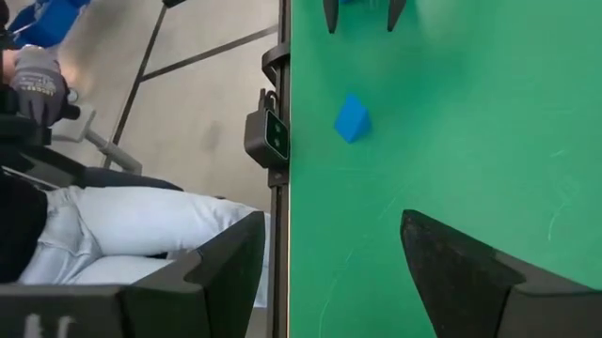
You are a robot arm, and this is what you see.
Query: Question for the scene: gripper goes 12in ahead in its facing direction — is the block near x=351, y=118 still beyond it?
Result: No
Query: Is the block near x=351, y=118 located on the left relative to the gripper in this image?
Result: No
